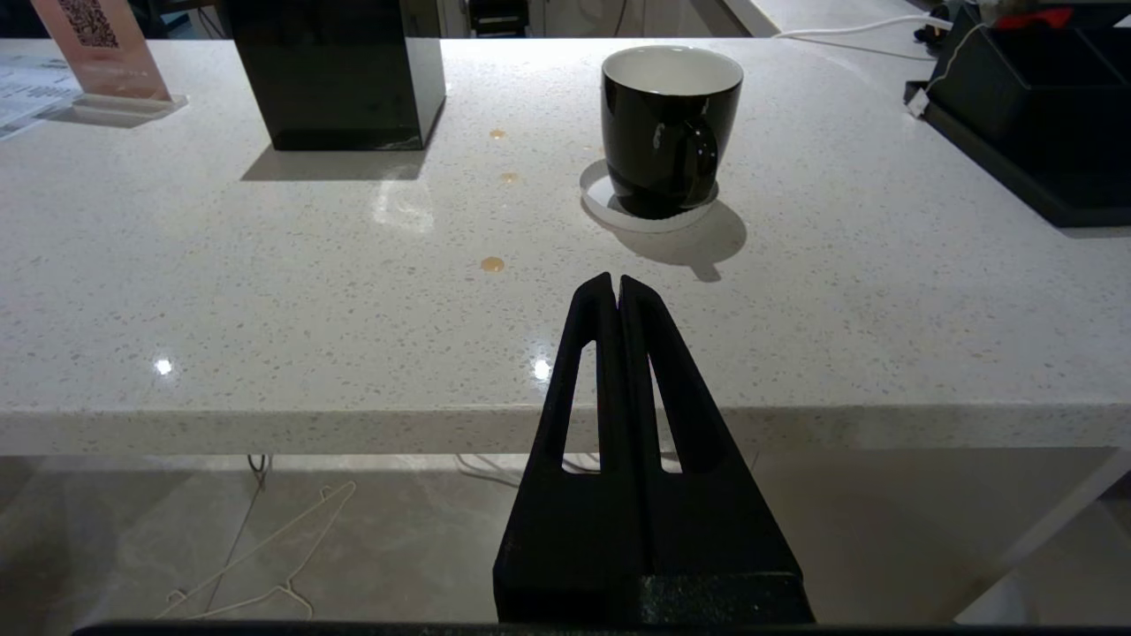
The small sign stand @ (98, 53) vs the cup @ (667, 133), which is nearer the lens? The cup
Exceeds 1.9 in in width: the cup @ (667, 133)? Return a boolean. True
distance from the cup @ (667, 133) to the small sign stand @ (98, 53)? ~0.550 m
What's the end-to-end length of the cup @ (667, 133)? ~0.121 m
